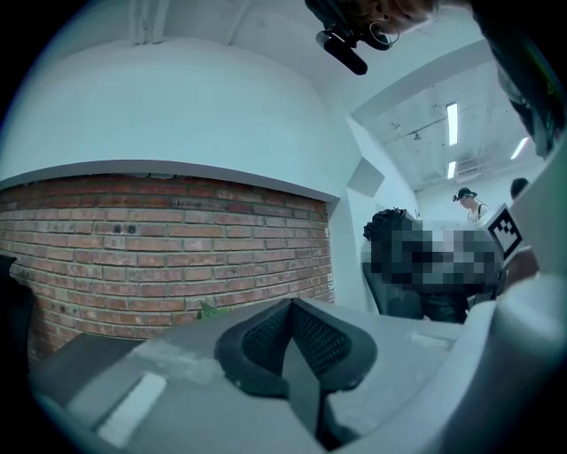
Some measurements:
The spot at pixel (356, 280) is at a depth of 0.71 meters.
The spot at pixel (376, 286) is at a depth of 0.65 meters.
The spot at pixel (171, 211) is at a depth of 0.44 meters.
The spot at pixel (249, 248) is at a depth of 0.59 meters.
The spot at pixel (202, 171) is at a depth of 0.44 meters.
